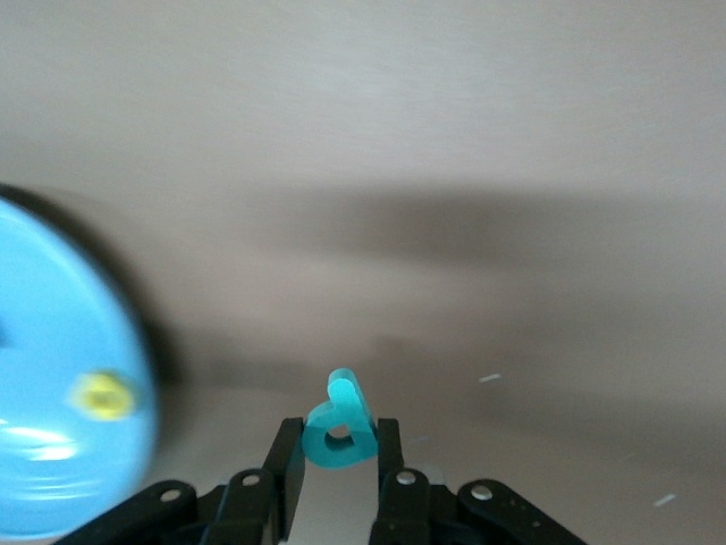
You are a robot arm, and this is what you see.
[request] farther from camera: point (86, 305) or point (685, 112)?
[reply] point (86, 305)
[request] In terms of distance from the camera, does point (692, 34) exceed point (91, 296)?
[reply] No.
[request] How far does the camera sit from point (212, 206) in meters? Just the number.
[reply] 0.199
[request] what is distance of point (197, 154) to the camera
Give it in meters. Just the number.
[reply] 0.194
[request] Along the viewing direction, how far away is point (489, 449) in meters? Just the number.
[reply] 0.217
